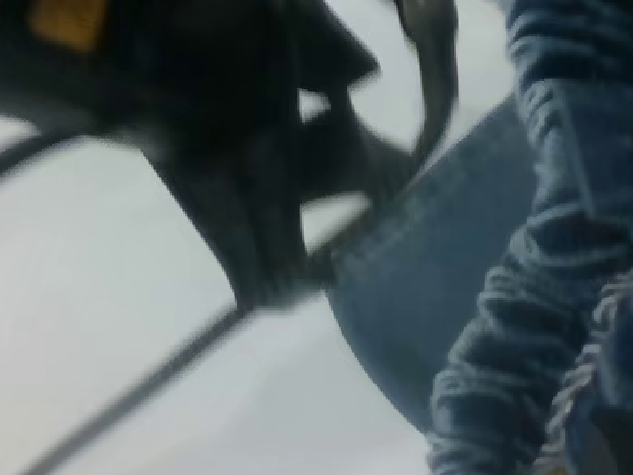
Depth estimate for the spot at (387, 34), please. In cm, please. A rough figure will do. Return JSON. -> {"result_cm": 49}
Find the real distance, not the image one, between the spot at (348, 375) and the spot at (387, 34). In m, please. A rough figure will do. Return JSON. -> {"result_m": 0.17}
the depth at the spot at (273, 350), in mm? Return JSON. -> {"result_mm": 453}
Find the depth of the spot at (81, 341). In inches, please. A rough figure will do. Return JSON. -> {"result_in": 20}
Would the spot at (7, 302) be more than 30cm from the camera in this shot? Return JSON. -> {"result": true}
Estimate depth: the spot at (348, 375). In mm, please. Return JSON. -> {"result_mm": 427}
